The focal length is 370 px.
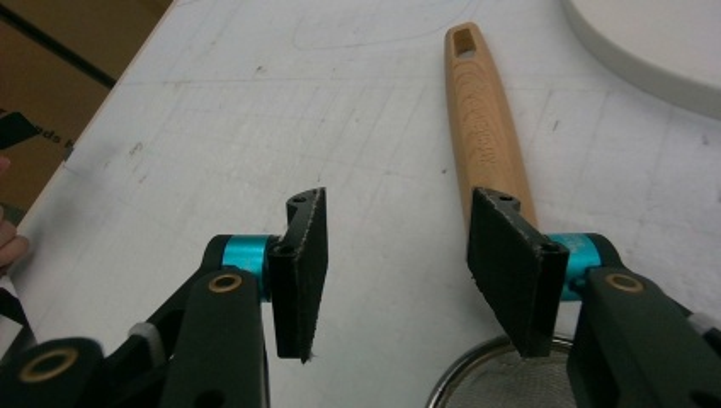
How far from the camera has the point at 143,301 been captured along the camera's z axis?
23.1 cm

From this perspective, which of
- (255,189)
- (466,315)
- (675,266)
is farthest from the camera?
(255,189)

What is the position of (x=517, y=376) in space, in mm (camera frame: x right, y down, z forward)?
(46, 51, 108)

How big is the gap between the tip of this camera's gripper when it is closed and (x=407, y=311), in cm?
4.3

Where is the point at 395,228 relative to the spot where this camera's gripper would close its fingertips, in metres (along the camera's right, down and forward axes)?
(0.006, 0.004, 0.046)

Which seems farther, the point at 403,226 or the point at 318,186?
the point at 318,186

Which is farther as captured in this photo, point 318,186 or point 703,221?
point 318,186

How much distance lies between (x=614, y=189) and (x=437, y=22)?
0.128 metres

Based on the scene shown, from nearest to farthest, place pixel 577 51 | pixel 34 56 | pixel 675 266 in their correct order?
pixel 675 266, pixel 577 51, pixel 34 56

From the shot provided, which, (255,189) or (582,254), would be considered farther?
(255,189)

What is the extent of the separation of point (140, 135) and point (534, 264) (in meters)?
0.387

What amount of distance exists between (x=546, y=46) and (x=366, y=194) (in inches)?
3.98

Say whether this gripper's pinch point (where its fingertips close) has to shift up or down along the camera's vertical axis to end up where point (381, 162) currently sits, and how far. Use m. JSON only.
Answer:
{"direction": "up", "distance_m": 0.026}

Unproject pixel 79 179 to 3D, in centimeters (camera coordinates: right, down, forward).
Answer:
(-30.3, -2.6, 39.6)

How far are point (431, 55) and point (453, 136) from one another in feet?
0.205

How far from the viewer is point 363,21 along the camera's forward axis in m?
0.235

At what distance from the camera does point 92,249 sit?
0.992ft

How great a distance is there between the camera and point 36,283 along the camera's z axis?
0.333 metres

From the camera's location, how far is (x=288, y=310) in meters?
0.071

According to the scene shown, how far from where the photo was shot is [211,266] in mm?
76

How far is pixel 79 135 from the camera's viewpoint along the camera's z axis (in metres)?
1.514

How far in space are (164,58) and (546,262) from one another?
0.477m

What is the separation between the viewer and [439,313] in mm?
131

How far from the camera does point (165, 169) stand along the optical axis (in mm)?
293

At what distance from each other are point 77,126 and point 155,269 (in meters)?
1.667

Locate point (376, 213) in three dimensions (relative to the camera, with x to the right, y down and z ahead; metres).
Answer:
(0.007, 0.005, 0.167)

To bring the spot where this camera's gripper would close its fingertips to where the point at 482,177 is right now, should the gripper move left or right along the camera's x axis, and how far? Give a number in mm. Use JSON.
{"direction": "right", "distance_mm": 34}
